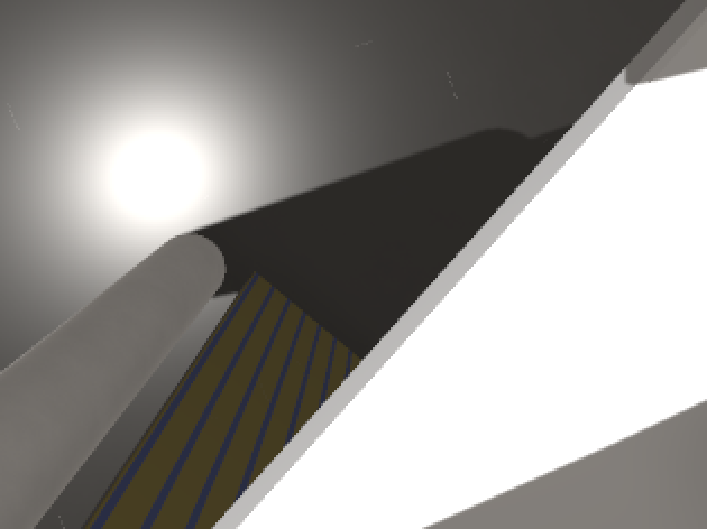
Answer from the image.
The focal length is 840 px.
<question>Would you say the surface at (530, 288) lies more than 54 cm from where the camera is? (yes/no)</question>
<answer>No.</answer>
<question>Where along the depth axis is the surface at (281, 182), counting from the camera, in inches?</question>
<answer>42.5 in.</answer>
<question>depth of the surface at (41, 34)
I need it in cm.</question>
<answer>104.8 cm.</answer>
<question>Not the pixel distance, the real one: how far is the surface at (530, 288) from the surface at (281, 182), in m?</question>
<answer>0.870 m.</answer>
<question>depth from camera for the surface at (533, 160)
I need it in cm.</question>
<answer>105.7 cm.</answer>
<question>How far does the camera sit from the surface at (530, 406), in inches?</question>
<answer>9.2 in.</answer>
